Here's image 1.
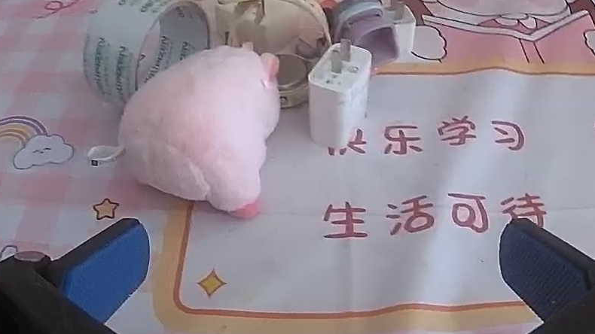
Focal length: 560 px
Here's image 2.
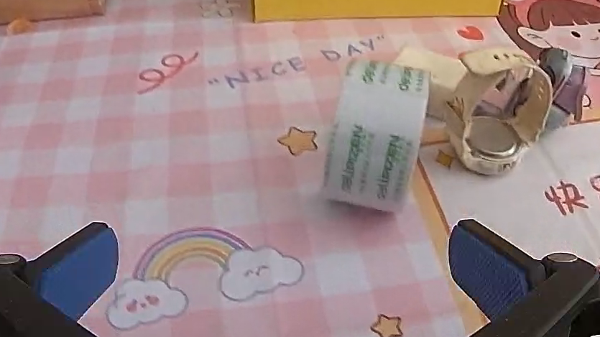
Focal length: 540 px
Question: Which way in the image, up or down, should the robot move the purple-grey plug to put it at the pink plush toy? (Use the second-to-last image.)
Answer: down

